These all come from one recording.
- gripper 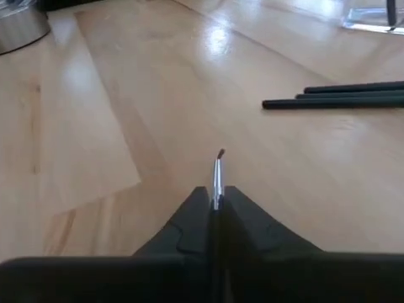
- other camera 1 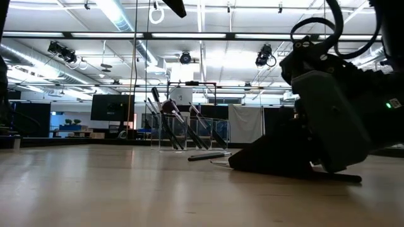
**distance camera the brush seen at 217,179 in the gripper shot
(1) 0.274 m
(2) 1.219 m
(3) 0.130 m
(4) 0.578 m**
(3) 0.130 m

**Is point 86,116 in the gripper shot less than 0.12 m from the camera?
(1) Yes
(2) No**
(2) No

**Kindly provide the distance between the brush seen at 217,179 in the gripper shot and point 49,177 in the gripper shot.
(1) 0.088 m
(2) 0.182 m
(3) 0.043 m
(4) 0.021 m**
(1) 0.088 m

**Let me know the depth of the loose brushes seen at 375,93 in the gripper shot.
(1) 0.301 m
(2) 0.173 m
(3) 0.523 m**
(2) 0.173 m

